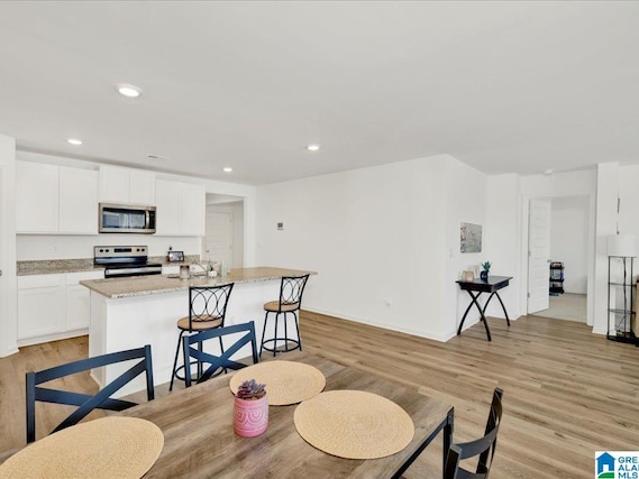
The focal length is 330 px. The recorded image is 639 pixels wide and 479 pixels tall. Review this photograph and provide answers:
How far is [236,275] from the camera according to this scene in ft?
12.1

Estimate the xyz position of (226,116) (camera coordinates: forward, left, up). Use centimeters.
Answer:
(300, 86, 114)

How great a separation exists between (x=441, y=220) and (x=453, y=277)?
0.86m

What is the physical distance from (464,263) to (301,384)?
4.19 metres

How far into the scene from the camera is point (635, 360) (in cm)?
391

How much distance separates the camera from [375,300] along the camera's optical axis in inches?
201

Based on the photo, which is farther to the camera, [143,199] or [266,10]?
[143,199]

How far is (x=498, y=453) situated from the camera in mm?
2207

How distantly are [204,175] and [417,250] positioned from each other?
388 cm

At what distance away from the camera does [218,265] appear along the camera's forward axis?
3.76 meters

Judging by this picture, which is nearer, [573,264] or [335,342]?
[335,342]

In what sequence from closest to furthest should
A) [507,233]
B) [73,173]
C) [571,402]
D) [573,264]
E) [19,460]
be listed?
[19,460] → [571,402] → [73,173] → [507,233] → [573,264]

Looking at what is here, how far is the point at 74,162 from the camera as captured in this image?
462cm

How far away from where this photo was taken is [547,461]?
213 centimetres

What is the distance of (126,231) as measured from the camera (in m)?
4.83

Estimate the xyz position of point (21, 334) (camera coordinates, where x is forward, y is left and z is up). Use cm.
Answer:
(388, 364, -117)

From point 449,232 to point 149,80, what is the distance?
12.7 feet

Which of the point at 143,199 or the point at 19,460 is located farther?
the point at 143,199

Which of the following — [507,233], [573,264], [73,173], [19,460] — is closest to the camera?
[19,460]

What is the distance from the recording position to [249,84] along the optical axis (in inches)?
94.0

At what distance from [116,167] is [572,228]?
32.9ft

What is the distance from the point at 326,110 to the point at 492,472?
9.34 ft

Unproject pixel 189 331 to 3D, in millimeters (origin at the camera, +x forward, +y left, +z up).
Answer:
(2855, 1152, -813)
